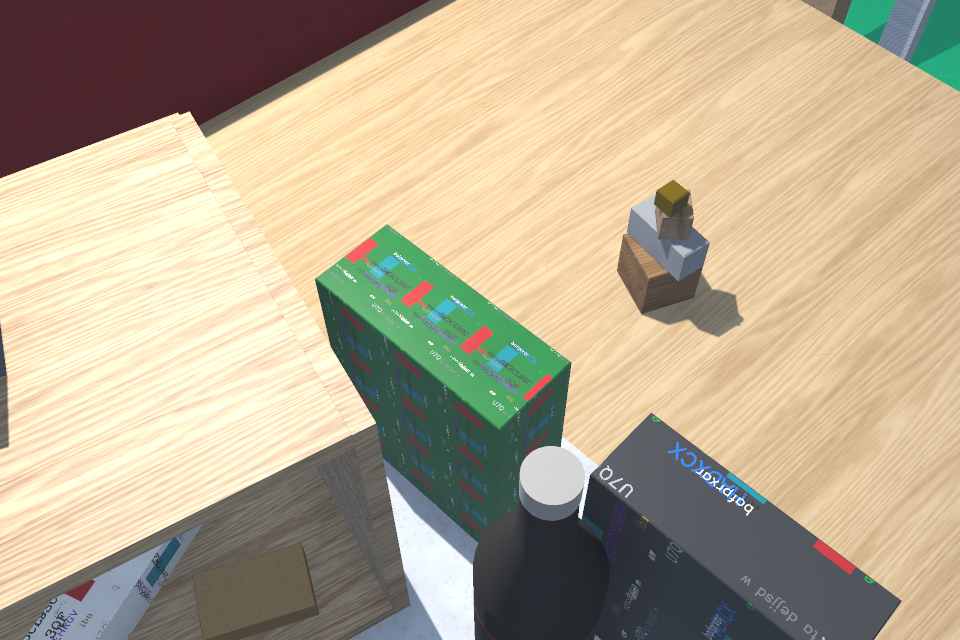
### Kindly provide the distance between the block at pixel (671,198) and the bottle at pixel (541,559). Measure in metres.
approx. 0.377 metres

### Is pixel (373,386) out past 0.37 metres from the camera? Reply YES or NO.
YES

### Please tell me the depth of the box at pixel (255,594) as seen from the camera. Measure in metres.
approx. 0.689 metres

### Pixel (0,361) is it farther from camera than the block at pixel (671,198)? Reply YES or NO.
NO

